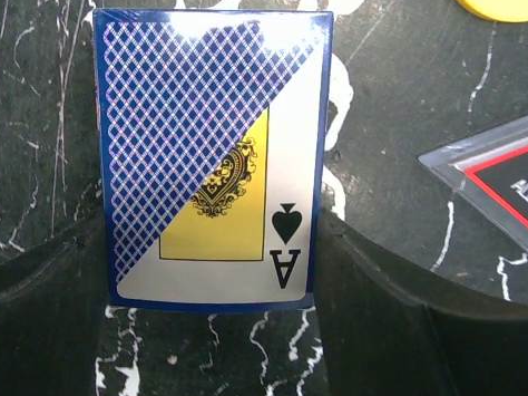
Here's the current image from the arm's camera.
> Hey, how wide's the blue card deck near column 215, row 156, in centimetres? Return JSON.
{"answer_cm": 6.3}
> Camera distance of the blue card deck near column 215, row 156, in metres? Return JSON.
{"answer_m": 0.123}
